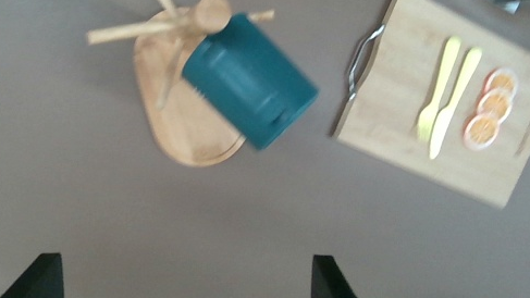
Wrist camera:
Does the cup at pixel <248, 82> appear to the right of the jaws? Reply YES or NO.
YES
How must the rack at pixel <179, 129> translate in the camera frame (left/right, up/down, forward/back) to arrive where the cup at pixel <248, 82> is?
0.07 m to the right / 0.04 m up / 0.26 m back
